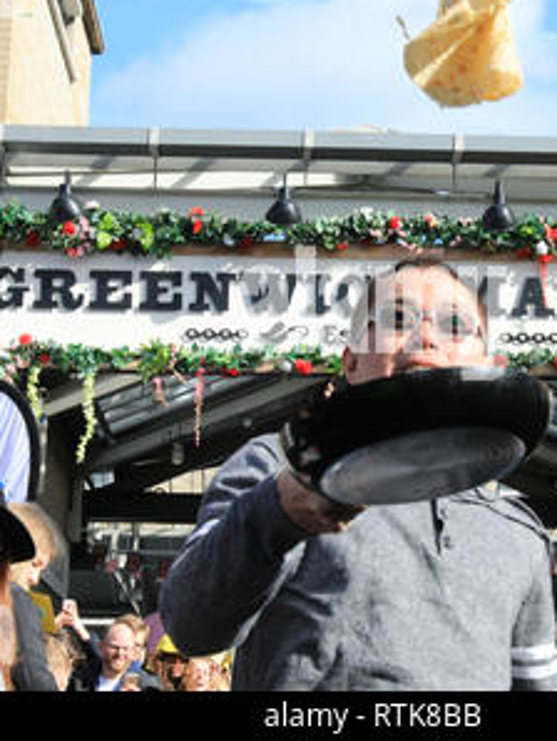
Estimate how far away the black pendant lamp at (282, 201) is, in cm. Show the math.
Endpoints: (283, 175), (283, 226)
Physical size ≈ 36.5 cm
Apparent size = 226 - 175 = 51 px
Focal length ≈ 1550 px
Depth = focal length · physical size / apparent size = 1550 · 36.5 / 51 = 1109.3 cm
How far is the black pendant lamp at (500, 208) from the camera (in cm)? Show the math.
Endpoints: (502, 182), (485, 227)
Physical size ≈ 34.8 cm
Apparent size = √((502 - 485)² + (227 - 182)²) = 48 px
Depth = focal length · physical size / apparent size = 1550 · 34.8 / 48 = 1123.7 cm
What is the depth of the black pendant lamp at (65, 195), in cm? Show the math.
Endpoints: (67, 172), (67, 222)
Physical size ≈ 34.8 cm
Apparent size = 222 - 172 = 50 px
Depth = focal length · physical size / apparent size = 1550 · 34.8 / 50 = 1078.8 cm
